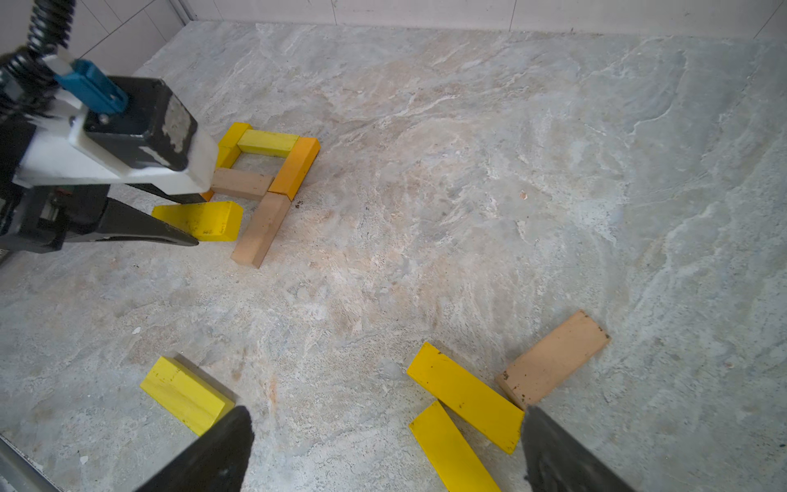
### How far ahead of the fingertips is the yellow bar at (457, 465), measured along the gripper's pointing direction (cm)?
5.5 centimeters.

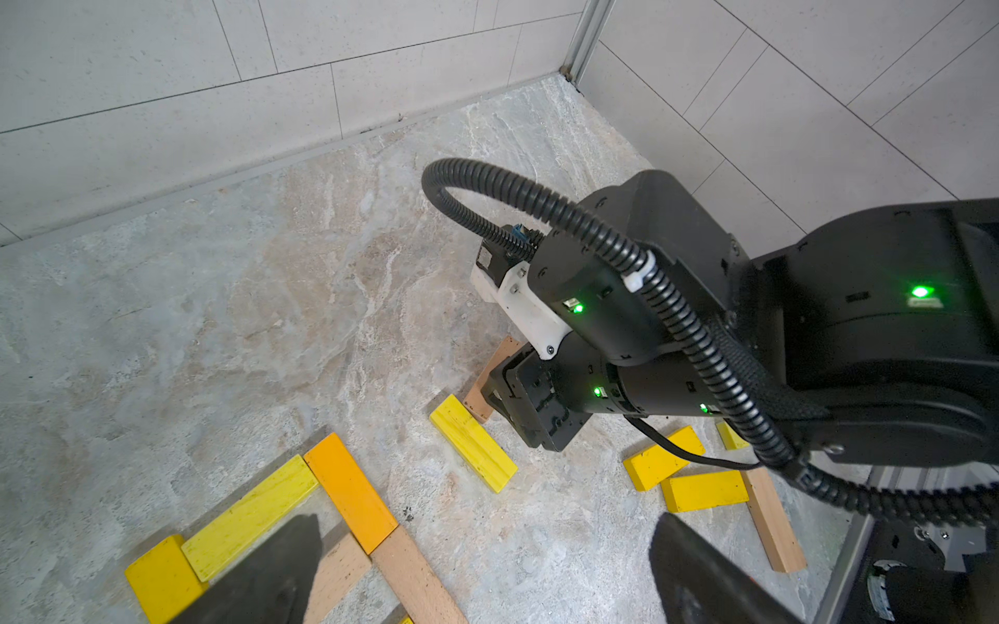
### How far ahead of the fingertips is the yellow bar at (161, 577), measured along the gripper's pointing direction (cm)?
7.6 centimeters.

